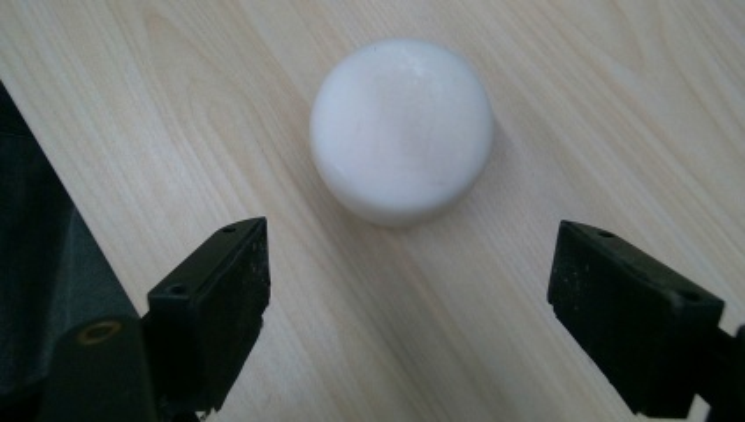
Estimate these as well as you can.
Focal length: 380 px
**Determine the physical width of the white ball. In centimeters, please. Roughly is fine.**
The breadth of the white ball is about 6 cm.

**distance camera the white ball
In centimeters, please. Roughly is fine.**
The white ball is at a depth of 13 cm.

